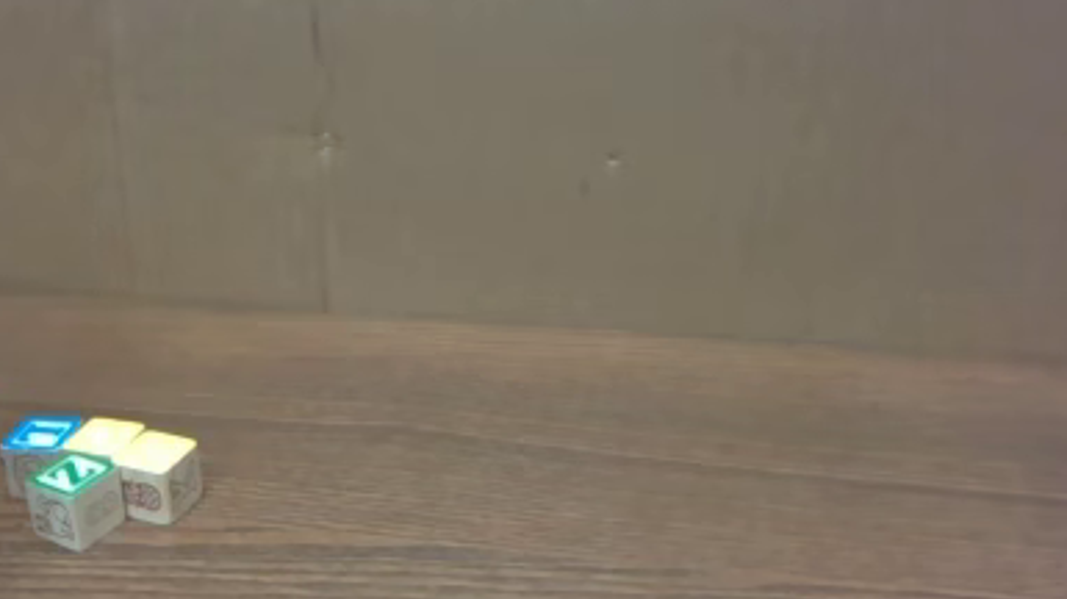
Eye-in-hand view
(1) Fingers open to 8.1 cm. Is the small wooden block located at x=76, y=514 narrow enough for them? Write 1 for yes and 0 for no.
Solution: 1
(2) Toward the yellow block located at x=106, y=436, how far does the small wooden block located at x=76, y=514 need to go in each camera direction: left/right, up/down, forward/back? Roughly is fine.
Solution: right: 0 cm, up: 3 cm and forward: 4 cm
